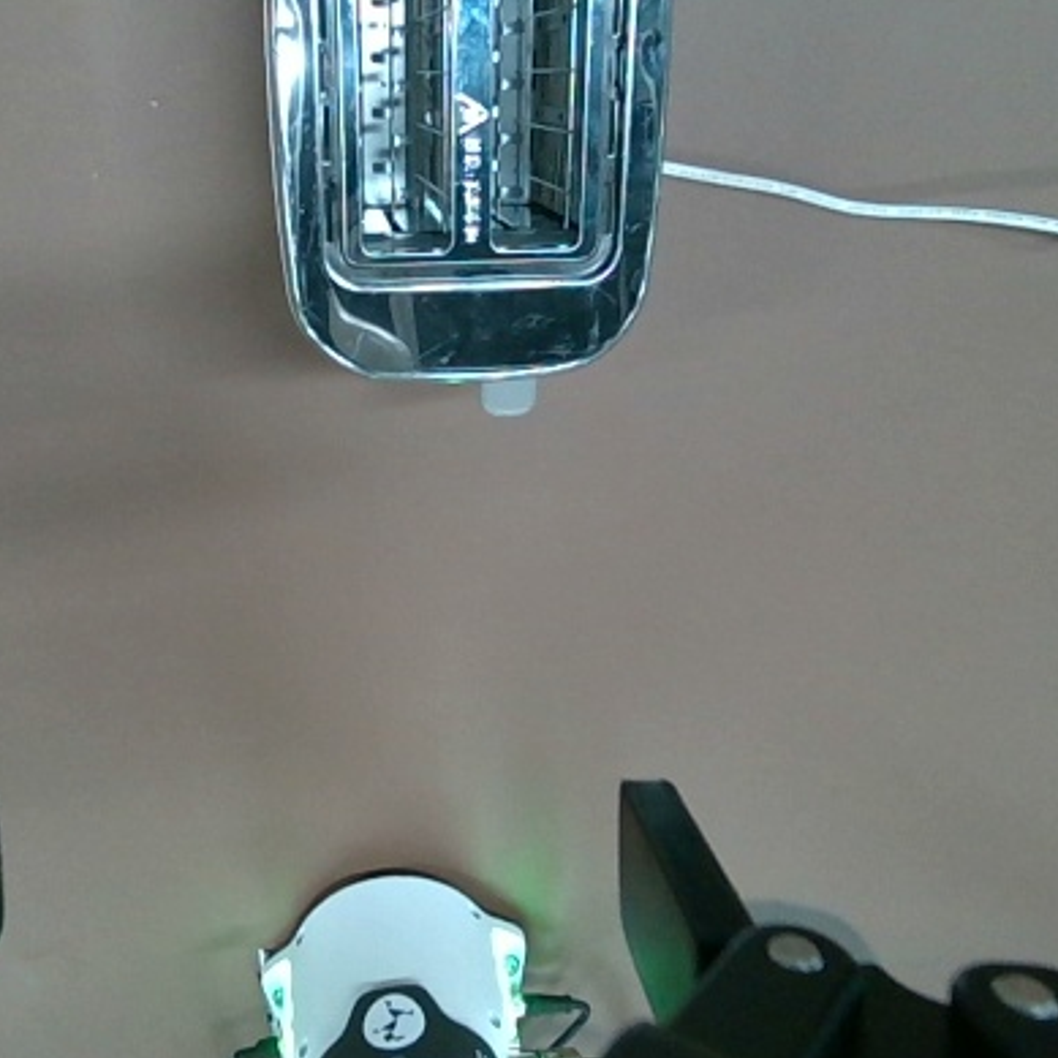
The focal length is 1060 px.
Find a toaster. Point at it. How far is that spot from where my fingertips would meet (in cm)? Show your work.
Where the fingertips would meet: pixel (309, 803), depth ≈ 16.4 cm
Toaster: pixel (466, 63), depth ≈ 39.8 cm
Ahead = object depth - fingertip depth = 39.8 - 16.4 = 23.4 cm
Right of the fingertips ≈ 4.4 cm
Down from the fingertips ≈ -19.5 cm
Distance = sqrt(ahead^2 + right^2 + down^2) = sqrt(23.4^2 + 4.4^2 + (-19.5)^2) = 30.8 cm
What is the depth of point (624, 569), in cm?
66.9
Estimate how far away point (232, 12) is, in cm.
55.6
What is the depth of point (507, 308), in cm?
42.8
